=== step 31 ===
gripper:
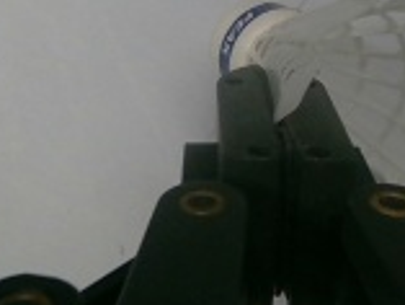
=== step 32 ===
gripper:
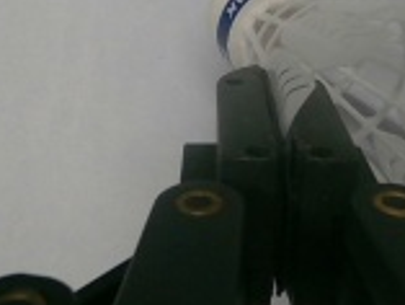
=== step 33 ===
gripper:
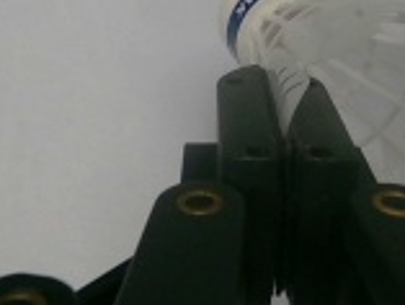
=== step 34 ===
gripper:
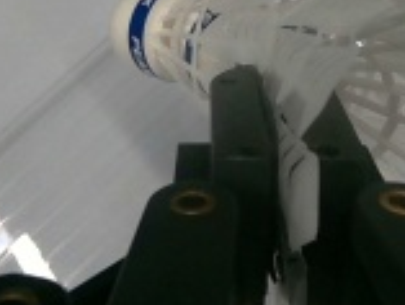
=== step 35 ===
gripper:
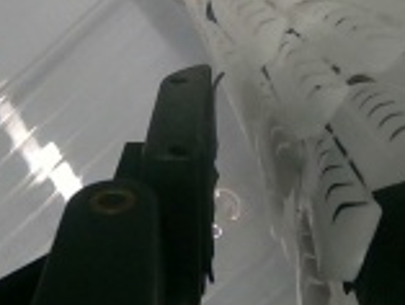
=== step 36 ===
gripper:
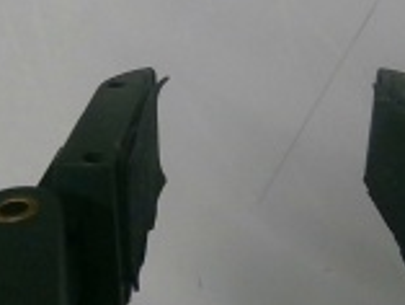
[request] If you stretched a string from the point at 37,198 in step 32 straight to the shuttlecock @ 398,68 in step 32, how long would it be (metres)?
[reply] 0.102
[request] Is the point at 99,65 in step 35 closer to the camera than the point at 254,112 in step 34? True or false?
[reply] false
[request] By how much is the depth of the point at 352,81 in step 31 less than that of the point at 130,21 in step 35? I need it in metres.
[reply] 0.046
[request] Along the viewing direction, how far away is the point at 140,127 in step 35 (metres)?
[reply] 0.172
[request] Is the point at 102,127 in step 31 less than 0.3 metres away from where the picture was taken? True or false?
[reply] true
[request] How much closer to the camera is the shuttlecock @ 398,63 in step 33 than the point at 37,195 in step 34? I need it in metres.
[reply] 0.088
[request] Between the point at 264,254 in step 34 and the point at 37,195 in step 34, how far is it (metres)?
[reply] 0.136
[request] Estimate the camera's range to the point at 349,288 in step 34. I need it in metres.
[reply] 0.079
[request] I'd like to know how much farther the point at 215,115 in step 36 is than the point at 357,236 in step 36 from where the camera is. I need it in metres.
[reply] 0.028
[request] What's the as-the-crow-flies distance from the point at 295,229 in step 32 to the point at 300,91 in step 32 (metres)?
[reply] 0.031
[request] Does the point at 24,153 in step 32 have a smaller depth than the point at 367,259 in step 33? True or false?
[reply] false
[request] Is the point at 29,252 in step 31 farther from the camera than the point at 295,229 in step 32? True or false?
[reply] true
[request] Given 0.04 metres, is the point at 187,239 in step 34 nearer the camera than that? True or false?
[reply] false
